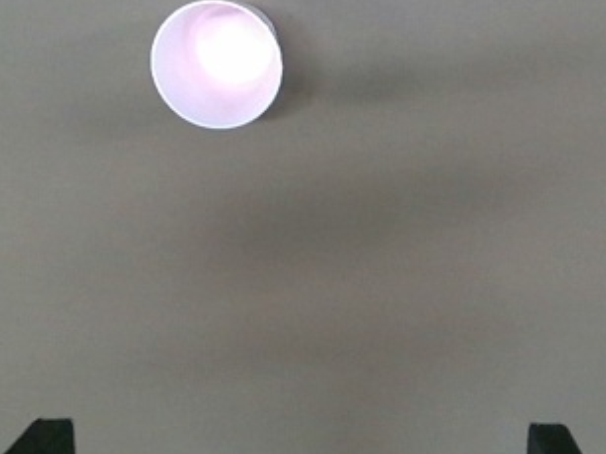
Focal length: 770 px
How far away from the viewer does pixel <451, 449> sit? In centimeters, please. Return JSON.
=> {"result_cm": 63.5}
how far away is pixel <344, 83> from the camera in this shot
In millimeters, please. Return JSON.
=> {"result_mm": 522}
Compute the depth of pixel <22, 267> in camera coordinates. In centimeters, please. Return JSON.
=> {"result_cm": 58.8}
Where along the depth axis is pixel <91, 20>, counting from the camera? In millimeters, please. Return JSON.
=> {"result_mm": 514}
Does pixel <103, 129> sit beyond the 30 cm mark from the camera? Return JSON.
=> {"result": true}
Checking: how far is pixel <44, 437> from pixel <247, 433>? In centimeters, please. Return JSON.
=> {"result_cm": 50.9}
